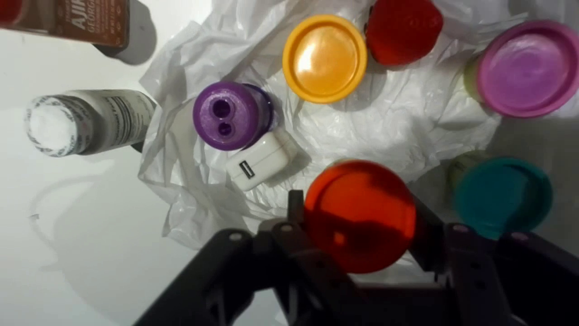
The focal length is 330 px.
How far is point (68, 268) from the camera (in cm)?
35.5
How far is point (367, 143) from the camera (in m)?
0.255
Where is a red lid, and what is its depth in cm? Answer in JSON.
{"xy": [360, 209], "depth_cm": 14.9}
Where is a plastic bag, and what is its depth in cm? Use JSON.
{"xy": [409, 122], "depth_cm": 24.5}
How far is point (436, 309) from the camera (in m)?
0.087
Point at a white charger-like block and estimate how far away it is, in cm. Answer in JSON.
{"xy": [260, 161], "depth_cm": 22.9}
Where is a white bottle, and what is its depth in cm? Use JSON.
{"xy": [85, 122], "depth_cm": 21.3}
